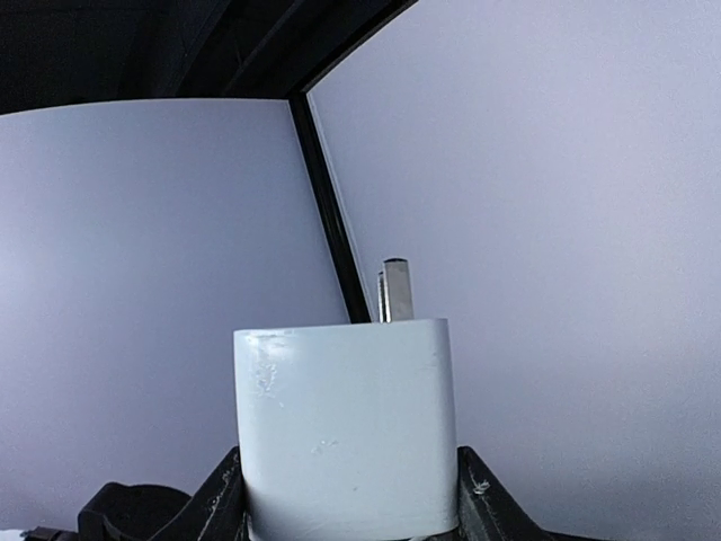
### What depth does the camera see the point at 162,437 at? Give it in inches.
Around 20.1 in

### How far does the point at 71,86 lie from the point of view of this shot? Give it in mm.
Around 2279 mm

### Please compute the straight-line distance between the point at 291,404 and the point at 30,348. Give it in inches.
Around 22.1 in

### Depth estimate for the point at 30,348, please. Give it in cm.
Around 41.2 cm

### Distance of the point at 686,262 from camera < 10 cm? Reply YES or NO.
NO

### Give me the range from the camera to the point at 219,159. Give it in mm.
Around 655 mm

